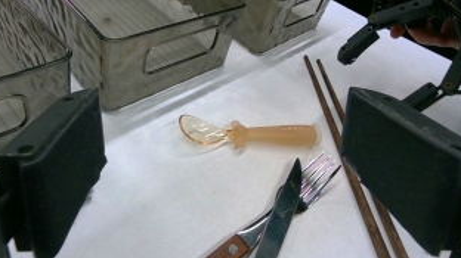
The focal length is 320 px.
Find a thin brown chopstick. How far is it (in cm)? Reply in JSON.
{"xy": [396, 242], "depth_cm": 23.3}
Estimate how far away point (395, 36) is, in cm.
30.6
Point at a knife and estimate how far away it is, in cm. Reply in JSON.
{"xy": [240, 243], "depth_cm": 20.3}
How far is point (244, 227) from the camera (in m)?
0.222
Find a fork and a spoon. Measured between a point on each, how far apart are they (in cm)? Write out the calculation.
Fork: at (321, 170), depth ≈ 27.3 cm
Spoon: at (296, 134), depth ≈ 28.0 cm
Gap in the image plane ≈ 3.5 cm
Depth gap = 28.0 - 27.3 = 0.7 cm
Straight-line distance = sqrt(gap in the image plane^2 + depth gap^2) = sqrt(3.5^2 + 0.7^2) = 3.6 cm
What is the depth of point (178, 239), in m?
0.206
